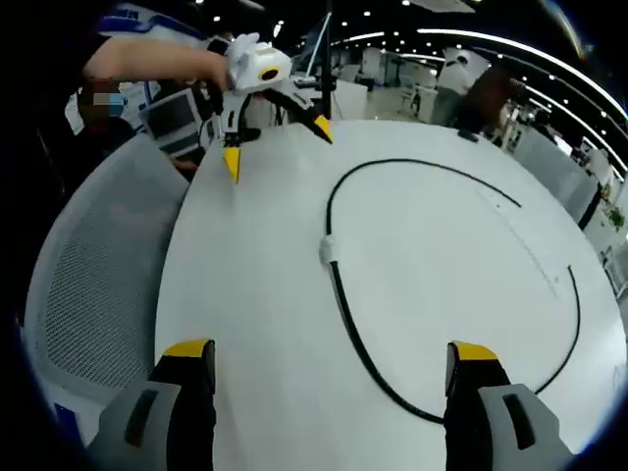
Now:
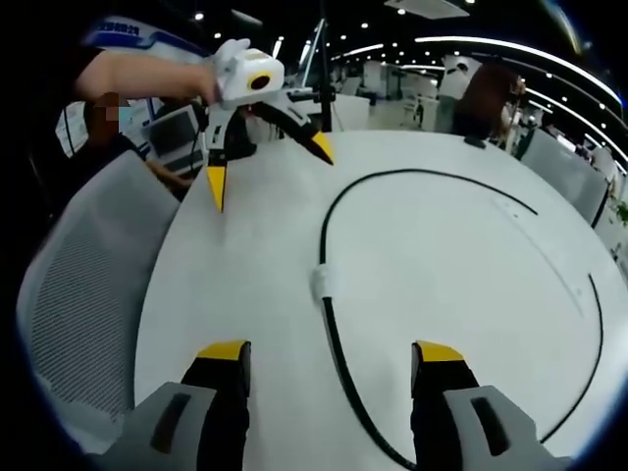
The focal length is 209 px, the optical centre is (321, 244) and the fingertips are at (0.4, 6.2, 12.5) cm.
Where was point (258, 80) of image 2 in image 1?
[268, 73]
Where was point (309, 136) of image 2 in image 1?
[312, 119]
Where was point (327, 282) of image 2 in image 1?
[333, 249]
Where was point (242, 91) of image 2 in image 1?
[254, 81]
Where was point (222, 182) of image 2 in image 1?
[237, 161]
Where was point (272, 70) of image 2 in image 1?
[281, 64]
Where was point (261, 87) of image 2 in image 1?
[270, 78]
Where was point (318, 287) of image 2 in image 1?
[326, 252]
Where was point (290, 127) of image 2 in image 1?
[295, 109]
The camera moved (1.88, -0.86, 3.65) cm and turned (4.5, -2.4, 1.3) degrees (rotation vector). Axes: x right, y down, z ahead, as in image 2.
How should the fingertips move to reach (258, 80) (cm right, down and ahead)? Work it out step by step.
In image 1: (268, 73)
Lens distortion: too large to triangulate
Depth by eye ≈ 16.7 cm
Right of the camera ≈ -6.9 cm
Down from the camera ≈ -17.8 cm
Offset = (right, down, depth) - fingertips = (-6.9, -17.8, 16.7) - (0.4, 6.2, 12.5) = (-7.3, -24.0, 4.2) cm
Between the fingers? no
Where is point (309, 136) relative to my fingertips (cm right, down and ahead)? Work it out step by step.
In image 1: (312, 119)
Lens distortion: too large to triangulate
Depth by eye ≈ 24.7 cm
Right of the camera ≈ -1.6 cm
Down from the camera ≈ -14.1 cm
Offset = (right, down, depth) - fingertips = (-1.6, -14.1, 24.7) - (0.4, 6.2, 12.5) = (-2.0, -20.3, 12.2) cm
Between the fingers? no
